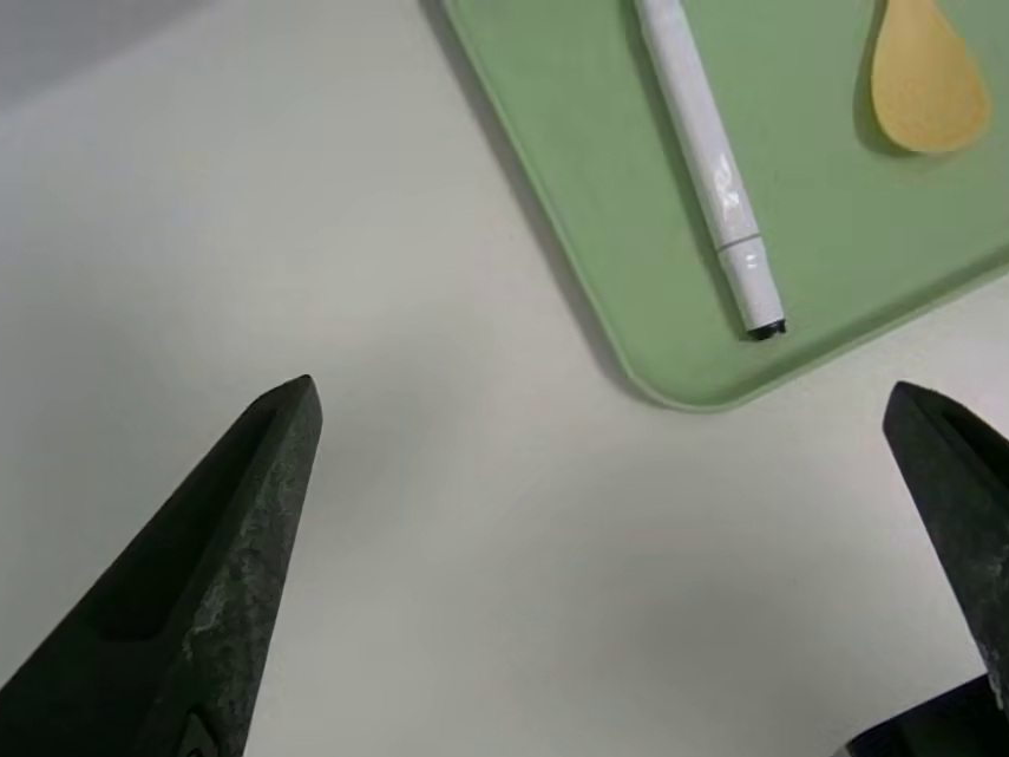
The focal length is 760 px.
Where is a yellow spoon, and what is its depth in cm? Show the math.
Position in the image: (930, 96)
Opposite edges: (871, 76), (980, 76)
Span in pixels = 980 - 871 = 109 px
Real span: about 4.1 cm
Distance = focal length * real span / span in pixels = 760 * 4.1 / 109 = 28.6 cm
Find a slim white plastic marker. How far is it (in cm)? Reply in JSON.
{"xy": [688, 86], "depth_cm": 27.5}
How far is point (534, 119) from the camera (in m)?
0.29
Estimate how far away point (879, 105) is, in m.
0.28
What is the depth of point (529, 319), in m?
0.29
